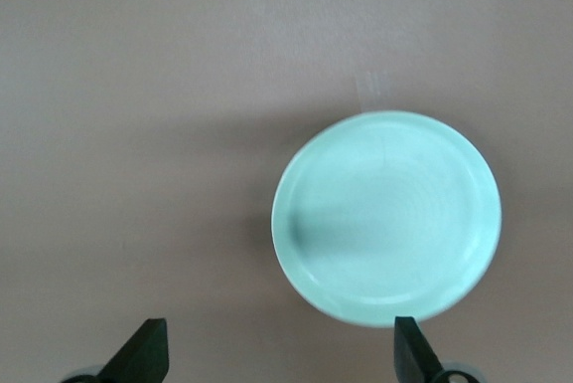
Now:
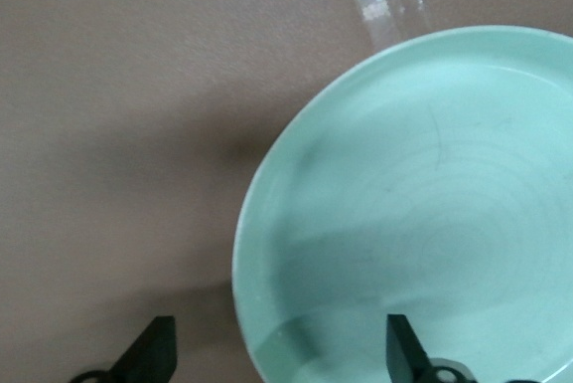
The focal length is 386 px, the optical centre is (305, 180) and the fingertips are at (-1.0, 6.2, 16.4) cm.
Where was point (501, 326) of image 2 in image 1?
[401, 260]
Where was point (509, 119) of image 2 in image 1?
[420, 155]
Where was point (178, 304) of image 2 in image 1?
[234, 219]
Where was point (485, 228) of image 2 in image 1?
[400, 206]
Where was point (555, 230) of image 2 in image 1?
[435, 215]
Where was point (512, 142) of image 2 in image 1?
[420, 166]
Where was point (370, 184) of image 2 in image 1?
[347, 173]
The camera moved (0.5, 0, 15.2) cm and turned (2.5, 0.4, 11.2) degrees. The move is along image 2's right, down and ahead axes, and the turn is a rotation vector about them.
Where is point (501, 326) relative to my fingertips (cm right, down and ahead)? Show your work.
Match in image 1: (401, 260)
Lens distortion: small
Corrected for the turn = (401, 260) rotated by (-2.5, -0.4, -11.2) degrees = (414, 257)
Shift in x = 414 − 501 = -87 px
Pixels from centre = 414 − 305 = 109 px
Depth = (focal length × move right − pixels from centre × move ahead) / shift = (386 × 0.5 − 109 × 15.2) / (-87) = (193 − 1656.8) / (-87) = -1463.8 / (-87) = 16.8 cm
Right of the camera ≈ 8.6 cm
Down from the camera ≈ 6.5 cm
Offset = (right, down, depth) − fingertips = (8.6, 6.5, 16.8) − (-1.0, 6.2, 16.4) = (9.6, 0.3, 0.4) cm
Between the fingers? no
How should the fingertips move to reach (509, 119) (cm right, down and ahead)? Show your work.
Match in image 1: (420, 155)
Lens distortion: small
Corrected for the turn = (420, 155) rotated by (-2.5, -0.4, -11.2) degrees = (411, 150)
Shift in x = 411 − 509 = -98 px
Pixels from centre = 411 − 305 = 106 px
Depth = (focal length × move right − pixels from centre × move ahead) / shift = (386 × 0.5 − 106 × 15.2) / (-98) = (193 − 1611.2) / (-98) = -1418.2 / (-98) = 14.5 cm
Right of the camera = (x − centre x) × depth / focal length = (509 − 305) × 14.5 / 386 = 7.7 cm
Down from the camera = (y − centre y) × depth / focal length = (119 − 180) × 14.5 / 386 = -2.3 cm
Offset = (right, down, depth) − fingertips = (7.7, -2.3, 14.5) − (-1.0, 6.2, 16.4) = (8.7, -8.5, -1.9) cm
Between the fingers? no
